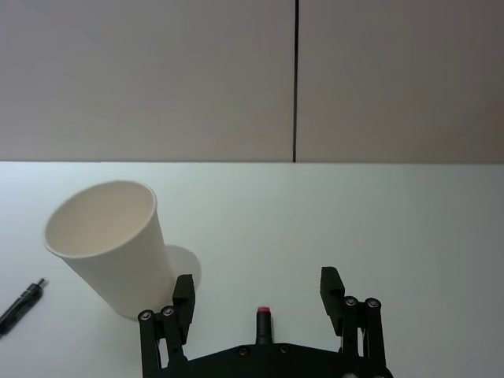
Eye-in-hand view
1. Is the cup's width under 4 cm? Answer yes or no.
no
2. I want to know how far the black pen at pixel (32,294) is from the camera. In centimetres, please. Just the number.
32.5
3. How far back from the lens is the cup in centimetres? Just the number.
29.6
